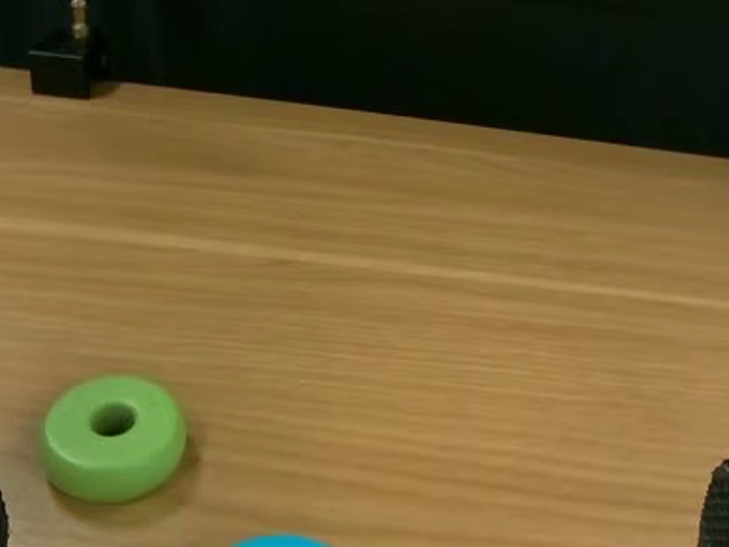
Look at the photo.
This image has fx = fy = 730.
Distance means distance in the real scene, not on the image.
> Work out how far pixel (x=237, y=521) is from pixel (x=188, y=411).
Straight line: 6 cm.
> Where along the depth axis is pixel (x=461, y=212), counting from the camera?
I'd say 49 cm.
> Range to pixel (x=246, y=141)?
It's about 53 cm away.
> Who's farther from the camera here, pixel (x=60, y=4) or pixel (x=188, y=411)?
That's pixel (x=60, y=4).
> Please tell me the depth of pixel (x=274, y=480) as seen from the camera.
I'd say 29 cm.
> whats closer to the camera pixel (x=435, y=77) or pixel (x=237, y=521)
Pixel (x=237, y=521) is closer.
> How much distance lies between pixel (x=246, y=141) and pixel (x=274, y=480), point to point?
Roughly 31 cm.
